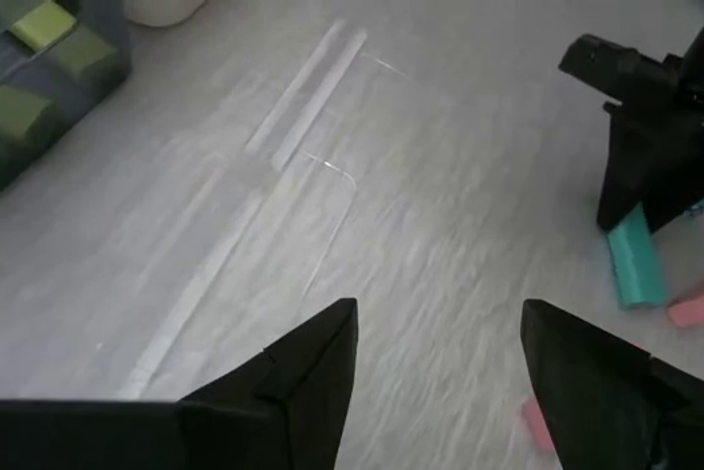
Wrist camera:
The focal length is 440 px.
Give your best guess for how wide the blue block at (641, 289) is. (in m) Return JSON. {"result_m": 0.026}
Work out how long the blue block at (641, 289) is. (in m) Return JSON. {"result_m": 0.056}
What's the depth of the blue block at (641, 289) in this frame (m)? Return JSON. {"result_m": 0.263}
